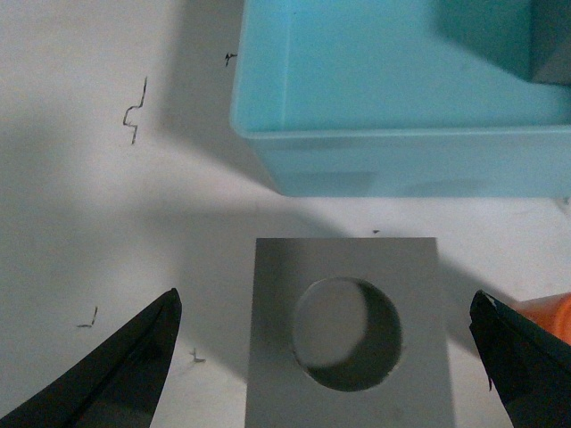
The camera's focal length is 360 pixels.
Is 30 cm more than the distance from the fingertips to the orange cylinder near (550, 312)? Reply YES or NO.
YES

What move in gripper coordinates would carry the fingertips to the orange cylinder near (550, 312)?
11.1 cm right / 4.7 cm down / 4.0 cm forward

